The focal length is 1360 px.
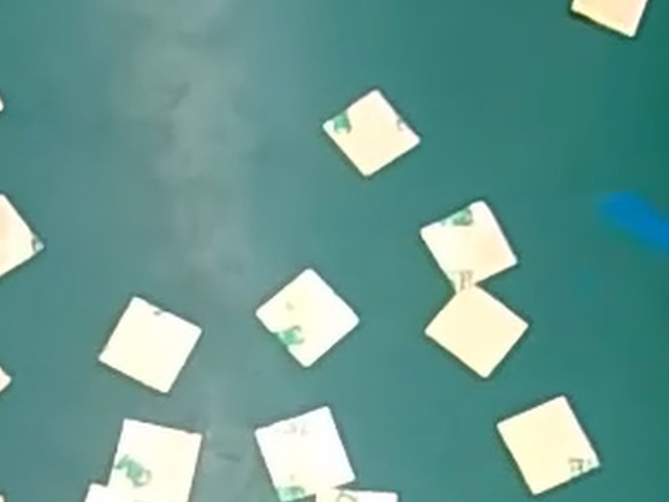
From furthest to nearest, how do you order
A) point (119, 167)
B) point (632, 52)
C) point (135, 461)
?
point (632, 52) → point (119, 167) → point (135, 461)

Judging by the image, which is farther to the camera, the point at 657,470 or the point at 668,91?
the point at 668,91

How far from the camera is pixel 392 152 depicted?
11.52 inches

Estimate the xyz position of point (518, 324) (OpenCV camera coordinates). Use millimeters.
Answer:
(37, 15, 278)

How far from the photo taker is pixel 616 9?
31.3cm

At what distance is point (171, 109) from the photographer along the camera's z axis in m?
0.29

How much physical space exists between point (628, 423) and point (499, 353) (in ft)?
0.09

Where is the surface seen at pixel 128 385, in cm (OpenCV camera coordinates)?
(-4.0, 2.6, 26.2)

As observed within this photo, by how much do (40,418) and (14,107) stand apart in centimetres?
7.0

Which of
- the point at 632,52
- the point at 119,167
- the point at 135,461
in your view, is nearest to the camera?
the point at 135,461

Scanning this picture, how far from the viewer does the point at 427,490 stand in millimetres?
263

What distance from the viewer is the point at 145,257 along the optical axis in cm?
27.5

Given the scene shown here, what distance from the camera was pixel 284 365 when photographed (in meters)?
0.27

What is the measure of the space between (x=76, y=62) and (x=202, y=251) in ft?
0.17

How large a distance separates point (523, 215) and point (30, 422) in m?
0.11

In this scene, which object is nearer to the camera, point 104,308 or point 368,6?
point 104,308

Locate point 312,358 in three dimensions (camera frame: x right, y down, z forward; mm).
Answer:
(-5, 21, 271)

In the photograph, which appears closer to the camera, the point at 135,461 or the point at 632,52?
the point at 135,461

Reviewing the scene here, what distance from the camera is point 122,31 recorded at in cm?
29.7

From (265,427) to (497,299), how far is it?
5.6 centimetres

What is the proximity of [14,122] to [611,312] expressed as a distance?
130 mm

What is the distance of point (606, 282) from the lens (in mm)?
285

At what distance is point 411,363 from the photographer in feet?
0.90
